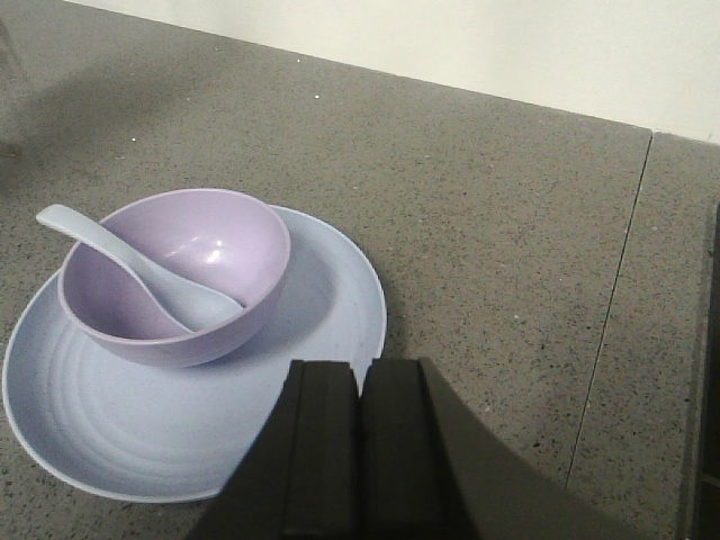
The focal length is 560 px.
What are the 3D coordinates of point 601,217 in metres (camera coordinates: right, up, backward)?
(0.197, 0.029, -0.464)

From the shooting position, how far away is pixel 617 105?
0.567 m

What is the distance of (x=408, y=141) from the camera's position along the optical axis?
1.800 ft

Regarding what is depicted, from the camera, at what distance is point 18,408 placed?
30.4cm

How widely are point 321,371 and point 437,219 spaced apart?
14.22 inches

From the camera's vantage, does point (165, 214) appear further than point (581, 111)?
No

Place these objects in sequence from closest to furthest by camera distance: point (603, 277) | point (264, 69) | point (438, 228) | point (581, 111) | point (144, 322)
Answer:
point (144, 322) → point (603, 277) → point (438, 228) → point (581, 111) → point (264, 69)

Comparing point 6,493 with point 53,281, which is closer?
point 6,493

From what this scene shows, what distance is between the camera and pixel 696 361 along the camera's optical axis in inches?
14.17

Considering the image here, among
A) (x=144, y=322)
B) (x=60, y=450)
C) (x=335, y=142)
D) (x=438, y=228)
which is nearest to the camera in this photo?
(x=60, y=450)

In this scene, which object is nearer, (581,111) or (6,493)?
(6,493)

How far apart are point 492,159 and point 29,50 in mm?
591

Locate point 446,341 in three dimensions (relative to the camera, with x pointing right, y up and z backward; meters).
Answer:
(0.055, -0.058, -0.368)

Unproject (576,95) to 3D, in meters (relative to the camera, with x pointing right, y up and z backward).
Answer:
(0.220, 0.162, -0.579)

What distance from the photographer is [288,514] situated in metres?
0.071

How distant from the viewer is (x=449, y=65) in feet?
2.038

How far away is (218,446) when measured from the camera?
0.306m

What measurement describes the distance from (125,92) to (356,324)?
43.0 cm

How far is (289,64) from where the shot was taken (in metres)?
0.675

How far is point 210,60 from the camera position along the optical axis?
2.250 ft

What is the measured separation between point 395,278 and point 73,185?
304 millimetres

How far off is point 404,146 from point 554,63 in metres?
0.179
